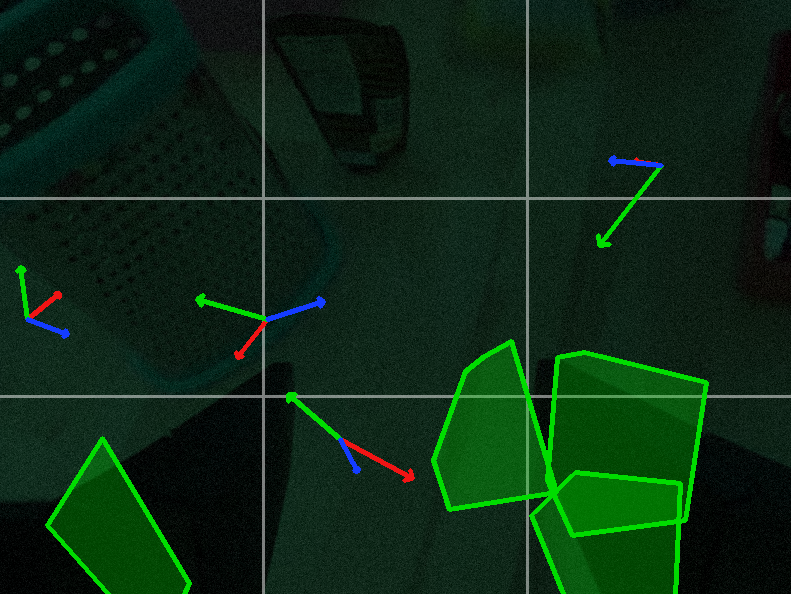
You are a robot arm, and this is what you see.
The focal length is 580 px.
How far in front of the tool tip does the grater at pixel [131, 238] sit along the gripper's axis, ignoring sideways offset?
About 14.7 cm.
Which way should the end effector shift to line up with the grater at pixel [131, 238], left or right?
Left.
